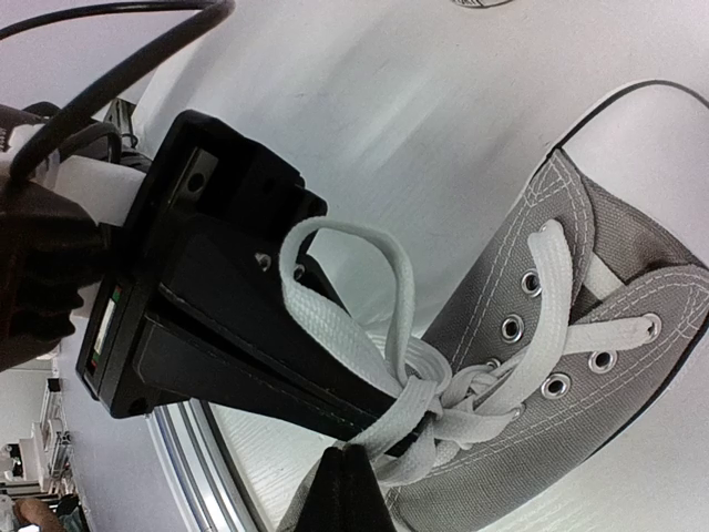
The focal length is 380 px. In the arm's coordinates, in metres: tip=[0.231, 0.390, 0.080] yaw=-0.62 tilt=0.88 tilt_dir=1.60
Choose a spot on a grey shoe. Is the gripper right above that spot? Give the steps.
Grey shoe: at (648, 276)
Where the gripper would land: (458, 409)
Gap right in the image ≈ 0.078 m
Gap up in the image ≈ 0.046 m
Image right, in the arm's axes = (cos(yaw), sin(yaw)) = (cos(-0.62), sin(-0.62)) = (0.814, -0.581)
Image up, in the arm's axes = (-sin(yaw), cos(yaw)) = (0.581, 0.814)
Move = gap right × image right + gap up × image up = 0.078 × (0.814, -0.581) + 0.046 × (0.581, 0.814) = (0.090, -0.008) m
New position = tip + move = (0.231, 0.390) + (0.090, -0.008) = (0.321, 0.382) m
Distance to move = √(0.090² + (-0.008)²) = 0.090 m
Lined up (within 0.02 m)? 0.090 ≥ 0.02, so no
